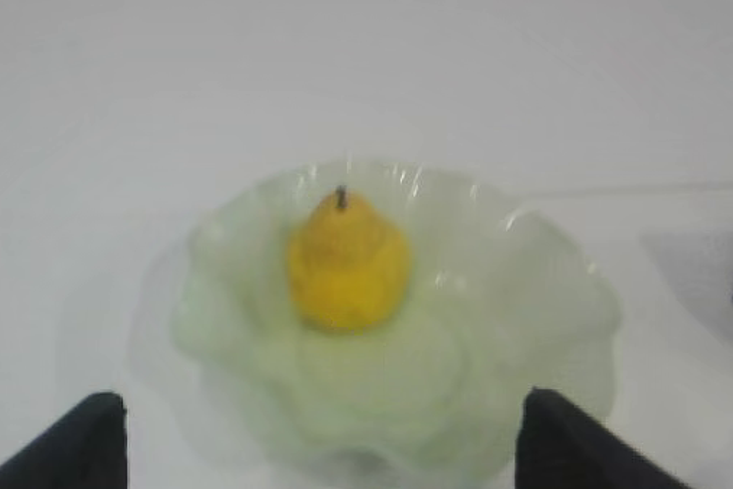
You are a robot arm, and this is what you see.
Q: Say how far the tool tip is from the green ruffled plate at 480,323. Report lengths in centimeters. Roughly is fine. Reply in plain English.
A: The fingertips are 31 centimetres from the green ruffled plate at 480,323.
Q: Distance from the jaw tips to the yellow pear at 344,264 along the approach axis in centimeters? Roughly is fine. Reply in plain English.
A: Looks like 23 centimetres.
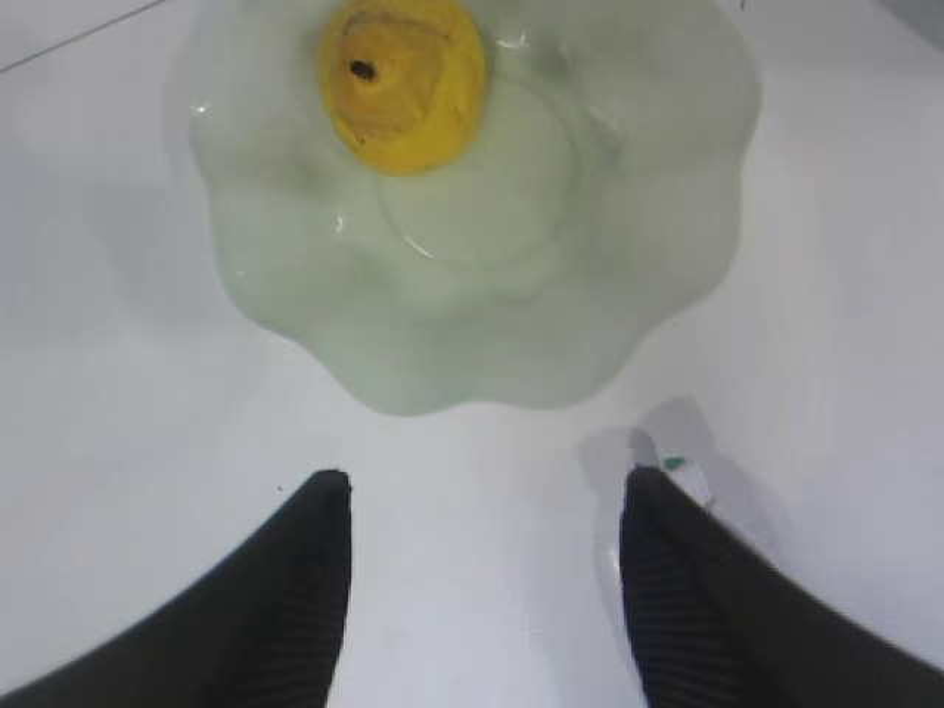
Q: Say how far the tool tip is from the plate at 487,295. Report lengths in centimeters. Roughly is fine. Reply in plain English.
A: The fingertips are 21 centimetres from the plate at 487,295.
